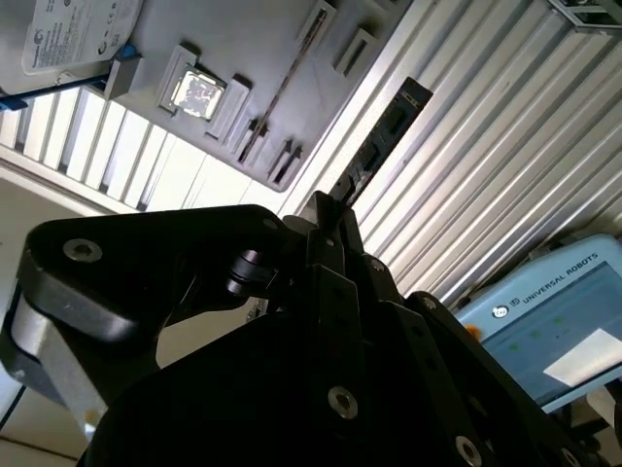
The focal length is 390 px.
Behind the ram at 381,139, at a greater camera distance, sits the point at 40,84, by 8.2 cm.
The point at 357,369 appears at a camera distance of 7.1 cm.
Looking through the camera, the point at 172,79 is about 30.8 cm away.
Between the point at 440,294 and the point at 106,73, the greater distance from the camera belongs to the point at 440,294.
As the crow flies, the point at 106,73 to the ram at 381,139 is 25.0 cm.
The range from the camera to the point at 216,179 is 36.9 cm.
